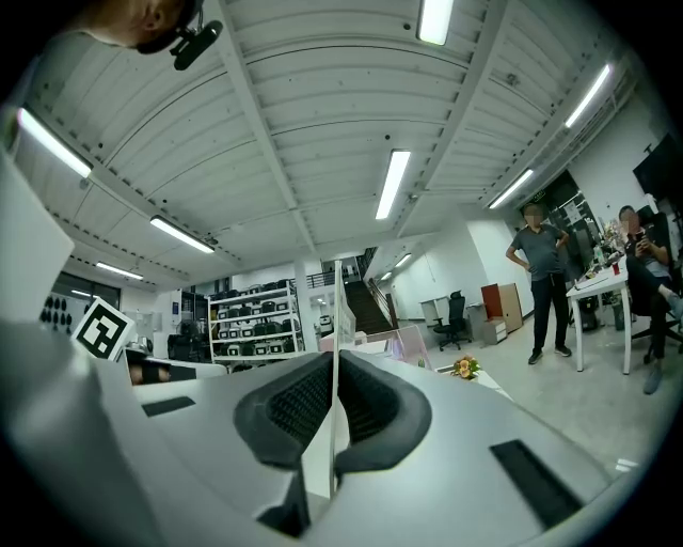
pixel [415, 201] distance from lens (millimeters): 2499
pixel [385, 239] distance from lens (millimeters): 3714
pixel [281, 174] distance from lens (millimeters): 1570
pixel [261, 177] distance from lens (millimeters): 1721
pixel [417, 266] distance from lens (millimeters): 4893
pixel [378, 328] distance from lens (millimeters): 5452
